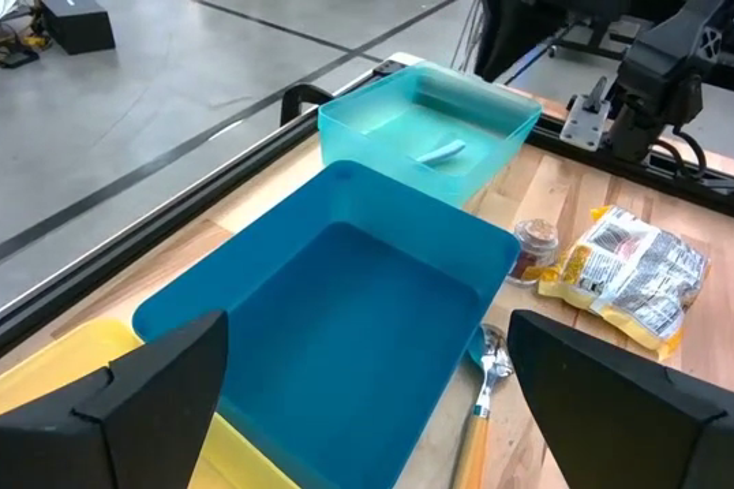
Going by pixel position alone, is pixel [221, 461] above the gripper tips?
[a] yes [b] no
b
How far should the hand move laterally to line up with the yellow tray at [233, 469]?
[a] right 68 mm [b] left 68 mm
b
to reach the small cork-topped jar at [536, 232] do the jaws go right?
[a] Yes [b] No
a
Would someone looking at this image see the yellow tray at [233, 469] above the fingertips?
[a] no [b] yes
a
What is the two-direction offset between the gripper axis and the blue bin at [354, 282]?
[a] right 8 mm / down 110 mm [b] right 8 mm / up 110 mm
a
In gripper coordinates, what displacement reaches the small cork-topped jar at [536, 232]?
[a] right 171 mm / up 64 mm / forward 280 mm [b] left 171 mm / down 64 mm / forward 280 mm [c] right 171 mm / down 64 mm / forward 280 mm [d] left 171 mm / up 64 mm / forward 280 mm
c
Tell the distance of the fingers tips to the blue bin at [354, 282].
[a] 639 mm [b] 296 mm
b
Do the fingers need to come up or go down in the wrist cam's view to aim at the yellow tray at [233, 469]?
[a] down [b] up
a
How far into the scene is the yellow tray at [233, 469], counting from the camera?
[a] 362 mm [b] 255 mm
b
